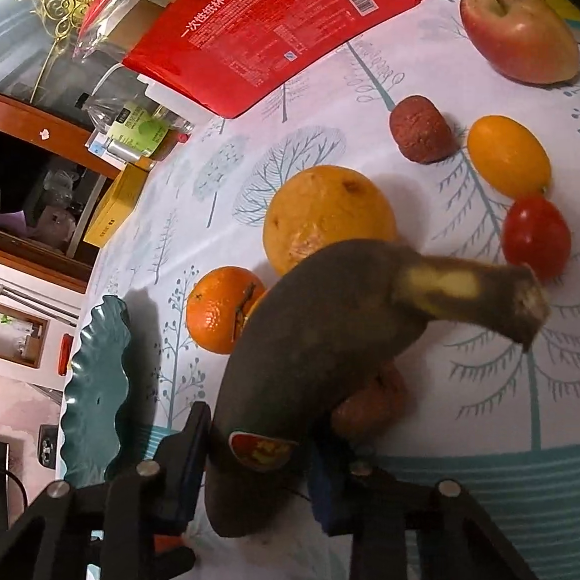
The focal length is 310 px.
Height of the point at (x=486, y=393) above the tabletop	0.0 centimeters.
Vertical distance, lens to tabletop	11.0 centimeters.
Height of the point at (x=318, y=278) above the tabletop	6.3 centimeters.
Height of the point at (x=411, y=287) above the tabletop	6.2 centimeters.
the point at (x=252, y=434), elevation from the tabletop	4.6 centimeters.
